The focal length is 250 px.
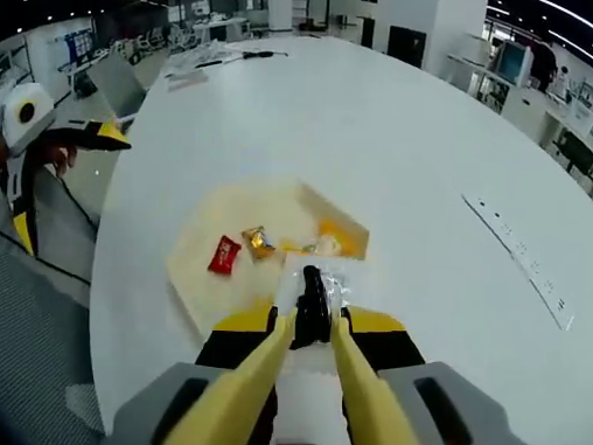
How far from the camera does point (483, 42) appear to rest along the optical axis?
1346mm

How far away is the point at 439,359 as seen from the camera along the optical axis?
0.638ft

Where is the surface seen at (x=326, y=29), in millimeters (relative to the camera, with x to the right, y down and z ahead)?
(702, -4991, 4956)

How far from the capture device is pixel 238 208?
1.020ft

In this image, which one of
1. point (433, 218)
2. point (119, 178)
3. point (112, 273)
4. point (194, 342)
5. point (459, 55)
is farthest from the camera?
point (459, 55)

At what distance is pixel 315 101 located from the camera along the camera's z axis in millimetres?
567

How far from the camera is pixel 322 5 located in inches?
176.28

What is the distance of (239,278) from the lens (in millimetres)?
258

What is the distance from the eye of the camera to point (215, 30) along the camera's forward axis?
12.757 feet

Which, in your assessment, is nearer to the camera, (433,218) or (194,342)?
(194,342)

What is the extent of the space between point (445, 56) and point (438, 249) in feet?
9.556

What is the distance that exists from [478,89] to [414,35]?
4.219ft

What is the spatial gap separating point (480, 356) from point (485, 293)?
0.085 meters

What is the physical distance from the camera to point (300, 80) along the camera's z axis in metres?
0.684

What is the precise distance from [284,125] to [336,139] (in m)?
0.116

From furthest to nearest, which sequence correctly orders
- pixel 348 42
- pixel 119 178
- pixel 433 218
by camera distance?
1. pixel 348 42
2. pixel 119 178
3. pixel 433 218

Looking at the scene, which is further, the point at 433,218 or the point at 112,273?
the point at 433,218

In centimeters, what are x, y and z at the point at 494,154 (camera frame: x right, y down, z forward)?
(47.8, -15.4, 43.9)

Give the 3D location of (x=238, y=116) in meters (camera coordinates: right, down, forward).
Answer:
(-0.134, -0.238, 0.512)

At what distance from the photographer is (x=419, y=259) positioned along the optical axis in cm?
27.5

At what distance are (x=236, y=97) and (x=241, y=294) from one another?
0.545 meters

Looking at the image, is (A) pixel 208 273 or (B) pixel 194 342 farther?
(A) pixel 208 273

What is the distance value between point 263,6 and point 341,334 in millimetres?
7071
